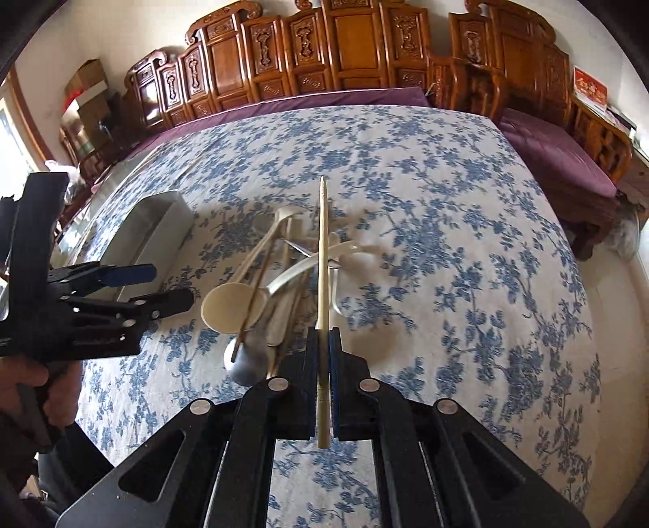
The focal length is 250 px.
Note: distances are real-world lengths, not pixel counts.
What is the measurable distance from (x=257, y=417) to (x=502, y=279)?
25.7cm

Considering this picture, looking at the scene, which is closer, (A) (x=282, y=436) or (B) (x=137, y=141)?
(A) (x=282, y=436)

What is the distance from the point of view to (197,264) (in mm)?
293

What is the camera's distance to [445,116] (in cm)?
44.1

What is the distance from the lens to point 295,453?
6.35 inches

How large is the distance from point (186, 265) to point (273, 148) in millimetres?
287

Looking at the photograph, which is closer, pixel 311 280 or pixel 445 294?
pixel 445 294

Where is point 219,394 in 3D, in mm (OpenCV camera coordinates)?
(-95, 110, 197)

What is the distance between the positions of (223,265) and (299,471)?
0.770ft

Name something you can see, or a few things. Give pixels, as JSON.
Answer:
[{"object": "pale chopstick", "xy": [323, 252]}]

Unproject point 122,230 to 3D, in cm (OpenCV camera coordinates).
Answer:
(-32.9, -7.2, 30.7)

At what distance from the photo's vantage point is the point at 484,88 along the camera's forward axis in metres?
0.507

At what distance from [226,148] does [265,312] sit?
1.454 ft

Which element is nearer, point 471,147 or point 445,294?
point 445,294

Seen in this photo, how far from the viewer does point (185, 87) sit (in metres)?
1.050

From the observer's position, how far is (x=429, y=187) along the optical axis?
30.4 cm

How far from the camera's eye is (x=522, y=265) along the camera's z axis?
215mm

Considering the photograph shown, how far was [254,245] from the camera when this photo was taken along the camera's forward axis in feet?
0.958
